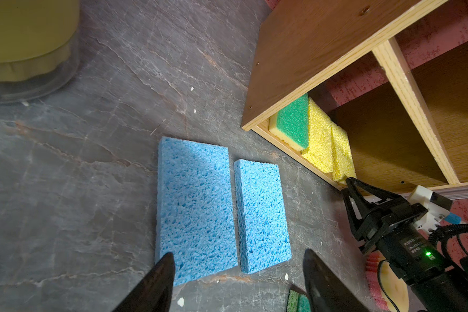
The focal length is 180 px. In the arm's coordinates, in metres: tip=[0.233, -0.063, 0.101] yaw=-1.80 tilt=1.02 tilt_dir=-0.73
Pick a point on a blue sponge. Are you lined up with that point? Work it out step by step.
Blue sponge: pixel (196, 203)
Going straight down, the gripper lands at: (179, 252)
Error right in the image ≈ 0.011 m
Error up in the image ≈ 0.040 m
Image right, in the arm's axes = (cos(yaw), sin(yaw)) = (cos(-1.80), sin(-1.80)) = (-0.227, -0.974)
Image up, in the arm's axes = (-sin(yaw), cos(yaw)) = (0.974, -0.227)
Move = error right × image right + error up × image up = 0.011 × (-0.227, -0.974) + 0.040 × (0.974, -0.227) = (0.036, -0.020) m
Target = tip + move = (0.233, -0.063) + (0.036, -0.020) = (0.269, -0.083) m
Distance to move = √(0.036² + (-0.020)²) = 0.041 m
Lined up (within 0.02 m)? 0.041 ≥ 0.02, so no
